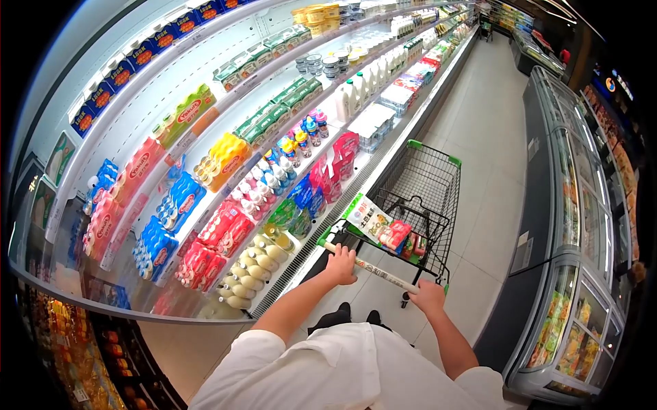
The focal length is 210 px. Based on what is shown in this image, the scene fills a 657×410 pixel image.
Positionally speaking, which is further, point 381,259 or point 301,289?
point 381,259

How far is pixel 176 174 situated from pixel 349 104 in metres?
1.056

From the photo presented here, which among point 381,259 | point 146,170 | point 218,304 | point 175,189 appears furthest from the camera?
point 381,259

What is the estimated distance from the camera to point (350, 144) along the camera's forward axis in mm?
1490

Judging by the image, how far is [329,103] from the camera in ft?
3.786

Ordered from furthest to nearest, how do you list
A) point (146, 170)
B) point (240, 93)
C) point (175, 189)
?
point (175, 189), point (240, 93), point (146, 170)

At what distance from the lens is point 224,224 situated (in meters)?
0.942

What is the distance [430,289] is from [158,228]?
1038 mm

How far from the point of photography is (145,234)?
62.9cm

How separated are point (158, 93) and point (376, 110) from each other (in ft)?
4.882

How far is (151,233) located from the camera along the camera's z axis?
0.618 metres

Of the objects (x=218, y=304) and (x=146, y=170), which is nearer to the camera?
(x=146, y=170)

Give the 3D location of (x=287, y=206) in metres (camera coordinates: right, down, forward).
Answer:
(-0.260, -0.050, 1.294)

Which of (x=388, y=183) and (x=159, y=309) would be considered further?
(x=388, y=183)

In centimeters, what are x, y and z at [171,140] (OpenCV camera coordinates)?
(-47.0, -21.9, 47.0)

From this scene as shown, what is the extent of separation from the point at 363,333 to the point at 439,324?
0.888 ft

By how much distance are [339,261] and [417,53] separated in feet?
7.653

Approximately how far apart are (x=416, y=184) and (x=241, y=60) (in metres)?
1.336

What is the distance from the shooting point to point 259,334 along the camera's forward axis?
338 mm

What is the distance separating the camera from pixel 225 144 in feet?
2.424

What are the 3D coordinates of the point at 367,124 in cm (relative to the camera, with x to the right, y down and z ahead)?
(27.8, -65.9, 143.8)

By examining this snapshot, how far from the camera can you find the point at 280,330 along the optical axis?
40.6 centimetres

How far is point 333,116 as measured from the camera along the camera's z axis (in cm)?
126.0
